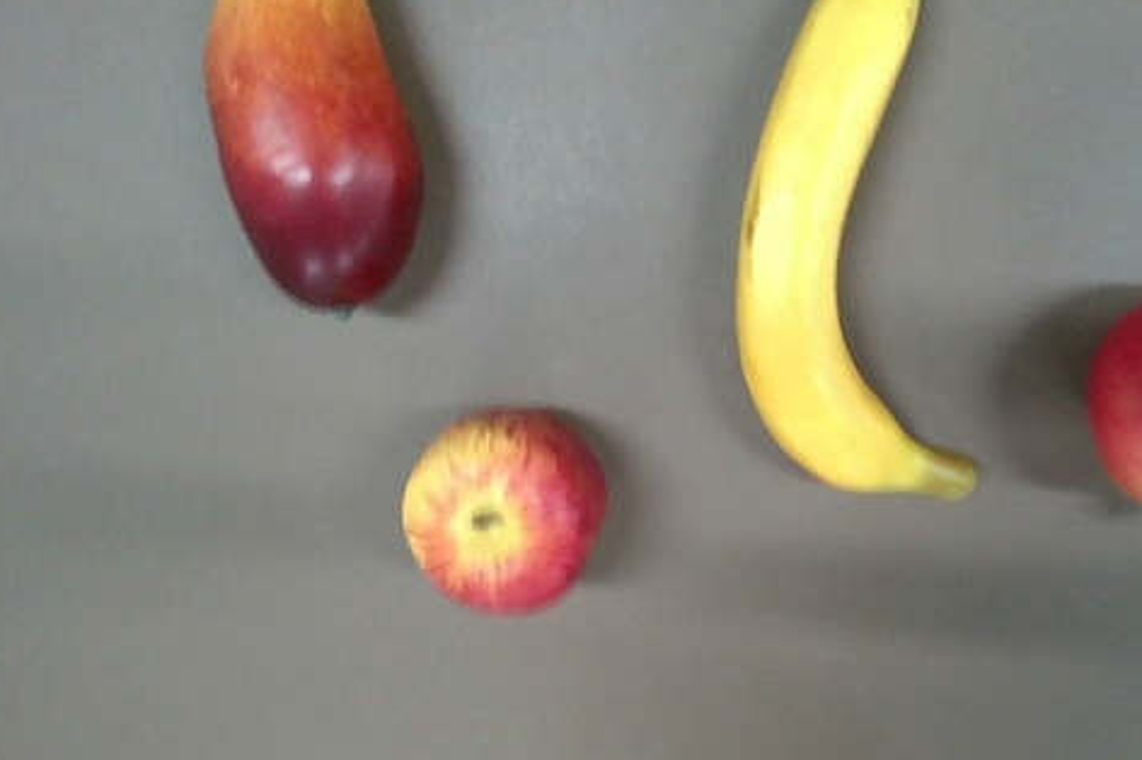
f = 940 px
Facing the camera, which way do I nudge the banana so it gets nearer the apple, my right or left?
Answer: right
A speaker who always confuses left and right asks for 'the right one' of the apple and the banana in this picture. Which do they actually want, the apple or the banana?
Answer: the apple
